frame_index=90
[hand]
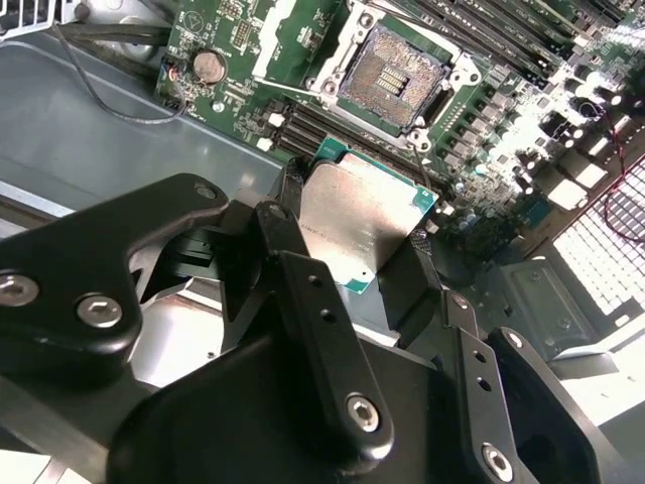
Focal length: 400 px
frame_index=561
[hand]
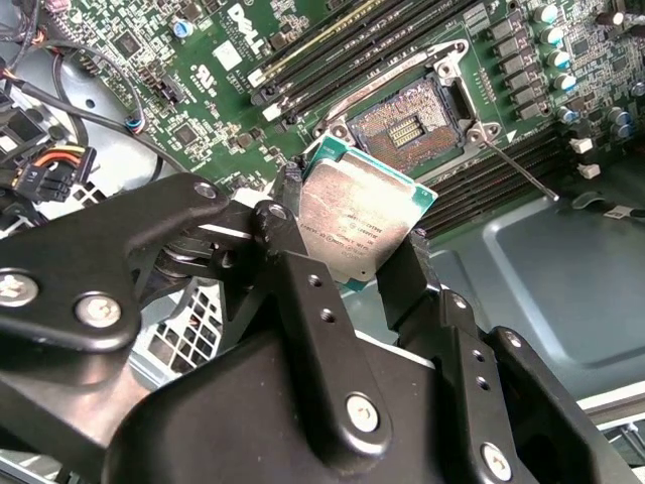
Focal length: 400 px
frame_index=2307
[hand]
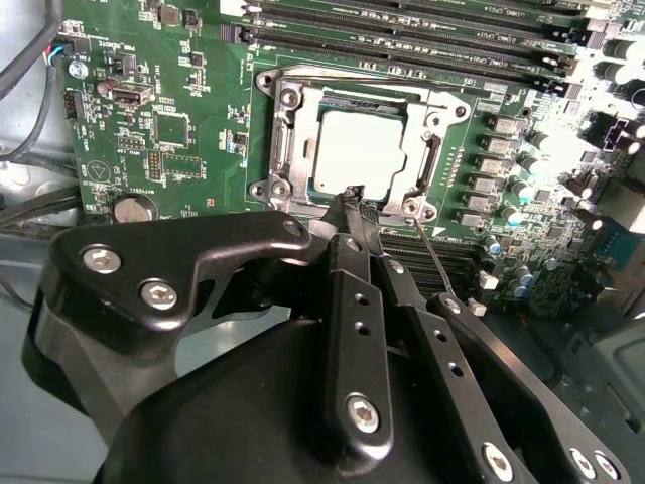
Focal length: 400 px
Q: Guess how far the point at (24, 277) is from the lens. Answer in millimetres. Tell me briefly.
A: The depth is 223 millimetres.
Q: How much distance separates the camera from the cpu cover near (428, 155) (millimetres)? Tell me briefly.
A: 200 millimetres from the camera.
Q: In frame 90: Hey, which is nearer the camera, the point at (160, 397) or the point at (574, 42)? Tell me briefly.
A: Should be the point at (160, 397).
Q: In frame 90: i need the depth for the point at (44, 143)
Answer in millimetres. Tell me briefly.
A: Depth: 199 millimetres.
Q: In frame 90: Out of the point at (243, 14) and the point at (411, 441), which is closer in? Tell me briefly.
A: Going with the point at (411, 441).
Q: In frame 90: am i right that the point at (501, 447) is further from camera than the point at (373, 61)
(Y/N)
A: N
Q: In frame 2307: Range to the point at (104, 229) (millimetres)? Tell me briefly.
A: Its depth is about 79 millimetres.
